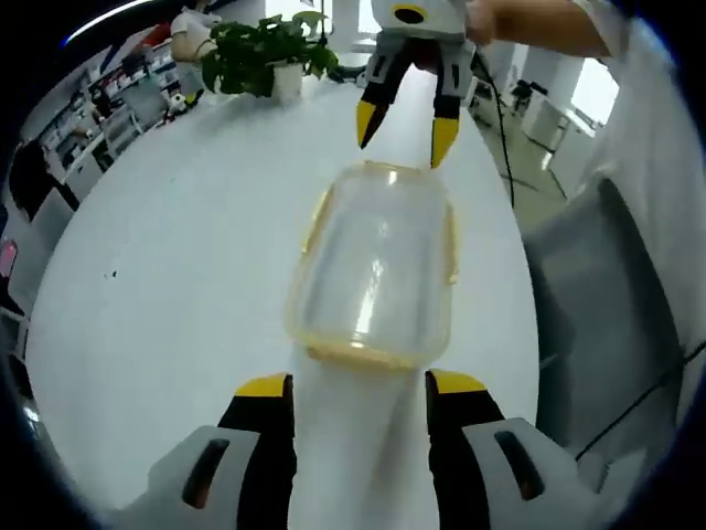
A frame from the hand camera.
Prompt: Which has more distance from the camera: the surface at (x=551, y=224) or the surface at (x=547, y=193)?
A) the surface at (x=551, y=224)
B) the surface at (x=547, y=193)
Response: B)

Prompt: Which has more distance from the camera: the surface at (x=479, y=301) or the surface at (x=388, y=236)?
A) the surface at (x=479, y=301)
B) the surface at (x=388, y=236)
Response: B)

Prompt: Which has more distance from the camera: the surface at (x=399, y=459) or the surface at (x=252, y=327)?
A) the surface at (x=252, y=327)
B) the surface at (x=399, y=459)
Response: A)

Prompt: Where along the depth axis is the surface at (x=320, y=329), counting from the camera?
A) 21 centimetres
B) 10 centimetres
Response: A)

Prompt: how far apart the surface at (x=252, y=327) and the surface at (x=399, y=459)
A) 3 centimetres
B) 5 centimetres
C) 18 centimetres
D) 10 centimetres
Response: C)

